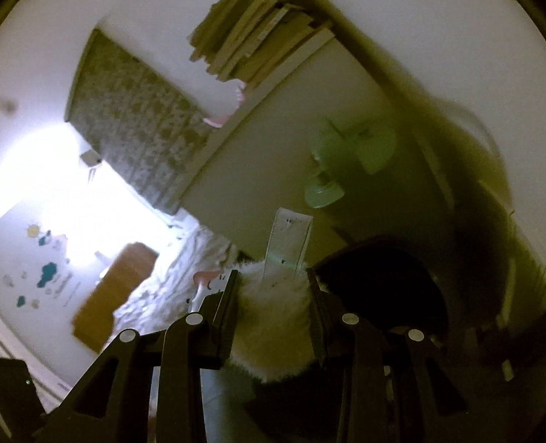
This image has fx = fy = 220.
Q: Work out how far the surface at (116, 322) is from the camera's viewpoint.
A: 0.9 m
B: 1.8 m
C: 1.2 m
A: B: 1.8 m
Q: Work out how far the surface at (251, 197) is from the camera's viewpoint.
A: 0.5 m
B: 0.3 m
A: A: 0.5 m
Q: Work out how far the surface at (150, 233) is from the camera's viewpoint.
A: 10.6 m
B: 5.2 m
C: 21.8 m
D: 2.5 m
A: D: 2.5 m
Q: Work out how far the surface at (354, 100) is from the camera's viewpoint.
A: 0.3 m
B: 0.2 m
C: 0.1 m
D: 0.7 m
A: A: 0.3 m
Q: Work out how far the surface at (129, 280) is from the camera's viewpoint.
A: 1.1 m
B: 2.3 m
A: B: 2.3 m
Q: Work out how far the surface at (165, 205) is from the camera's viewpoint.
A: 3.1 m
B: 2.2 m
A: B: 2.2 m
